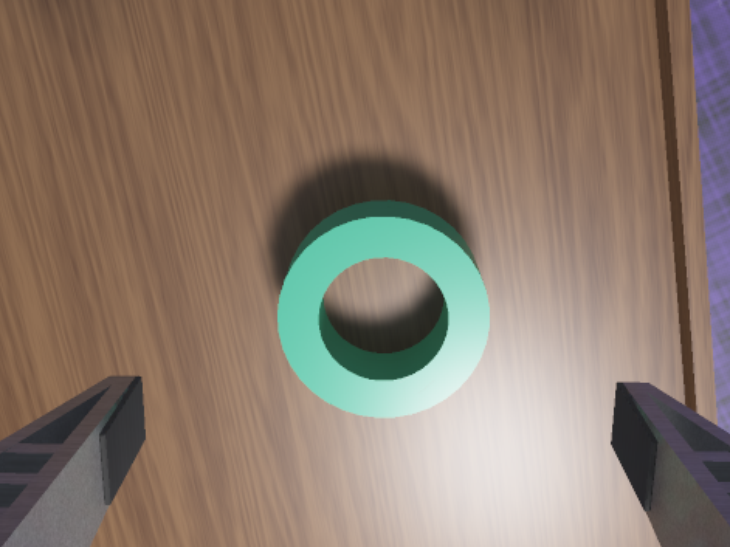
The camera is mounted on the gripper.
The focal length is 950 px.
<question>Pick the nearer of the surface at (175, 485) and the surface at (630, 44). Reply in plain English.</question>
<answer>That's the surface at (630, 44).</answer>
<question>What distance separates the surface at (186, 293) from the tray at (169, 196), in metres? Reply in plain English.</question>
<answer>Just about 0.026m.</answer>
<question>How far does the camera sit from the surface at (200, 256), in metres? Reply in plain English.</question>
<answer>Maybe 0.249m.</answer>
